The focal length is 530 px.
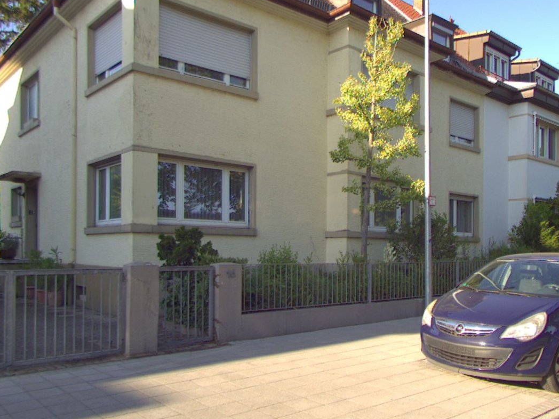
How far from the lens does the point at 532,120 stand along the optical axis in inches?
782

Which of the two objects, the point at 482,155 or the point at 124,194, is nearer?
the point at 124,194

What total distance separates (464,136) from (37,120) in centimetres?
1393

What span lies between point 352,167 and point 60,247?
300 inches

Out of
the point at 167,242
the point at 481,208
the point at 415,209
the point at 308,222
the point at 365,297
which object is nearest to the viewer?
the point at 167,242

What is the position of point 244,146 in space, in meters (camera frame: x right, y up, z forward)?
(-0.79, 1.35, 12.03)

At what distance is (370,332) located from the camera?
339 inches

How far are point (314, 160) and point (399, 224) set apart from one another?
2.62 meters

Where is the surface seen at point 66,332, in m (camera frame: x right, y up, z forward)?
(-3.42, -1.90, 8.39)

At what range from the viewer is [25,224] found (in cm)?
1577

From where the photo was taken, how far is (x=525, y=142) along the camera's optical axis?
65.0ft

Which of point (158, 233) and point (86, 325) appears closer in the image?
point (86, 325)

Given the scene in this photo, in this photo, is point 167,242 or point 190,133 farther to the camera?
point 190,133

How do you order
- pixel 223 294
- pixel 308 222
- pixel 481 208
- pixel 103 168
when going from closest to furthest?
pixel 223 294, pixel 103 168, pixel 308 222, pixel 481 208

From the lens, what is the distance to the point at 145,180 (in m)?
10.4

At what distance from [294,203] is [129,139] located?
168 inches

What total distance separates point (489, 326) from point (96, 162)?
9.27 meters

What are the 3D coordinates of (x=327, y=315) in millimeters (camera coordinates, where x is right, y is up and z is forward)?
(846, -1812, 9257)

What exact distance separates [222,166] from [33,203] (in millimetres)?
7323

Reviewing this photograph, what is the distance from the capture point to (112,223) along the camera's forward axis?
11.4m

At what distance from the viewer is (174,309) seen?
8743 millimetres

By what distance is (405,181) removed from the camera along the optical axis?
12381 mm

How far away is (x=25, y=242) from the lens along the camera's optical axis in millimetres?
15698
